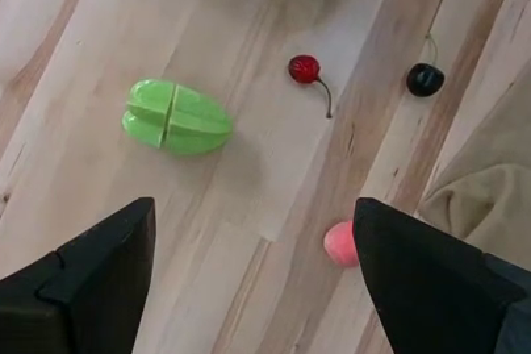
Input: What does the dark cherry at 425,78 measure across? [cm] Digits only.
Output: 2.4
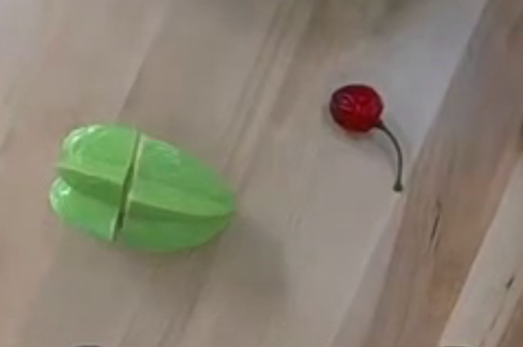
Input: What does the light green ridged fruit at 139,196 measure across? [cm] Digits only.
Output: 4.5
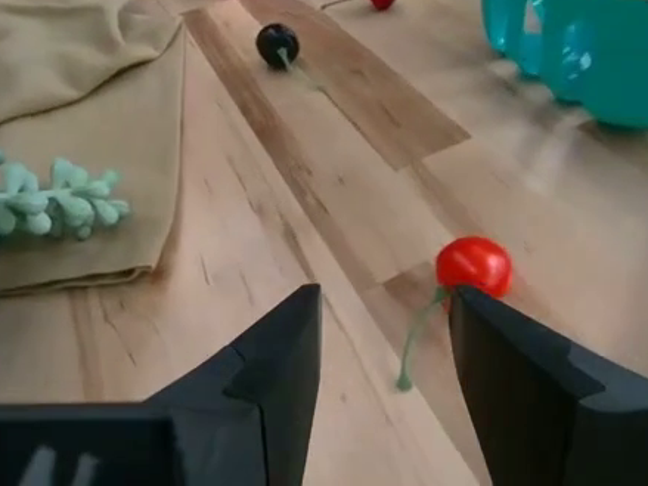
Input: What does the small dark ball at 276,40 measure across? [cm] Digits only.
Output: 2.5
